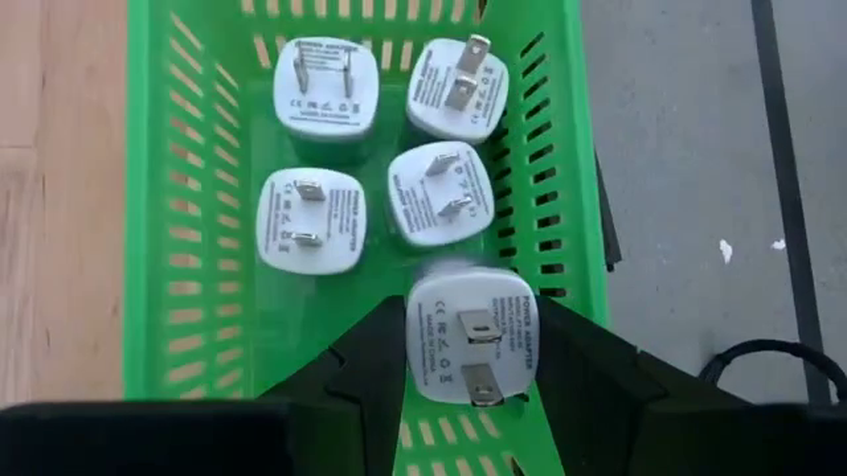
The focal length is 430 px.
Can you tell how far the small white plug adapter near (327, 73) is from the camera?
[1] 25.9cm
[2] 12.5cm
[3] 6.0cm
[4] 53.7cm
[2]
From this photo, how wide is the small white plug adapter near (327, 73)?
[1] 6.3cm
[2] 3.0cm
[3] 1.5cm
[2]
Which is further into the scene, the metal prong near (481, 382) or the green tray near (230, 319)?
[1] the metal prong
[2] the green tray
[2]
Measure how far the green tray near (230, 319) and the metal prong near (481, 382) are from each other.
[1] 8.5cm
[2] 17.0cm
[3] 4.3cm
[1]
